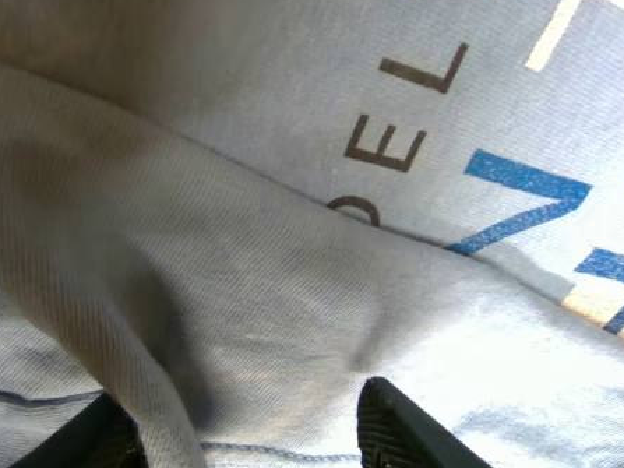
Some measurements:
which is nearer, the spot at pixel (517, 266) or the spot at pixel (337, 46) The spot at pixel (337, 46)
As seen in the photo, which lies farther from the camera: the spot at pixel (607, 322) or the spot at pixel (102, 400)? The spot at pixel (607, 322)
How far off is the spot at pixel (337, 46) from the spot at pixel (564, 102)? About 4.6 cm
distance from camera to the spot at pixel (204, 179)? About 7.5 cm
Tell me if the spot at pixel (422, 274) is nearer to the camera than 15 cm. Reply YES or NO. YES
